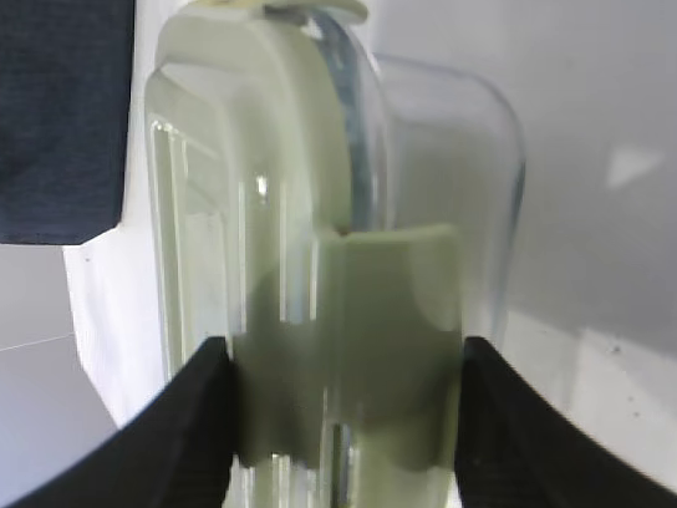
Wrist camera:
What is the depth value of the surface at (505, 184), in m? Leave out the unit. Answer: 0.147
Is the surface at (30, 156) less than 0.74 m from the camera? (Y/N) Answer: Y
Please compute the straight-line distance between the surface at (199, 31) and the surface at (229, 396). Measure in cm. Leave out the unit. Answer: 7.2
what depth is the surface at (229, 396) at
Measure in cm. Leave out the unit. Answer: 10.5
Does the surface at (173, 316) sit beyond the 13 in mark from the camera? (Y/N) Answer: N
